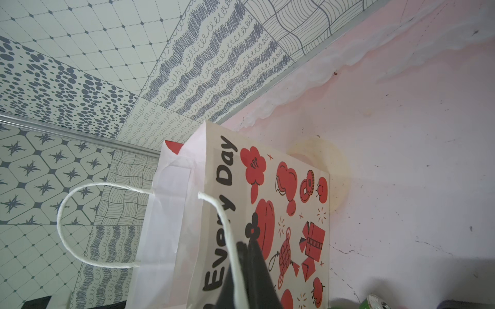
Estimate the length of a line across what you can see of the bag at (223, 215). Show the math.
Physical size ≈ 27.8 cm
Opposite edges: (145, 215), (328, 215)
Size in pixels = 328 - 145 = 183 px
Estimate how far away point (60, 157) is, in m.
0.69
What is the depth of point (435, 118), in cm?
23.7
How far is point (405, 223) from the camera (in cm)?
23.4
